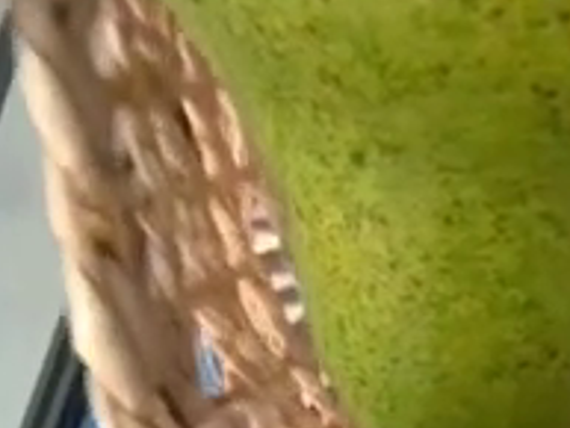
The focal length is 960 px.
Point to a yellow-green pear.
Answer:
(538, 39)

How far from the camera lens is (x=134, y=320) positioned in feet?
0.563

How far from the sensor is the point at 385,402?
89 mm

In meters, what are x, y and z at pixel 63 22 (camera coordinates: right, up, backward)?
(-0.037, 0.032, -0.173)

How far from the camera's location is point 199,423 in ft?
0.558

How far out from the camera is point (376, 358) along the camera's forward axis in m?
0.086

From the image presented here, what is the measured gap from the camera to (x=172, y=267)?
0.606 ft

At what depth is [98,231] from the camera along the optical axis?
17.1cm

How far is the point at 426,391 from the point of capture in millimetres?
85

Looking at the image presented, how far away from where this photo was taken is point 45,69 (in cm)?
16.9

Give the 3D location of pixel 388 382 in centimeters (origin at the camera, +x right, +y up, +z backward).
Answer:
(1.0, -1.6, -8.7)
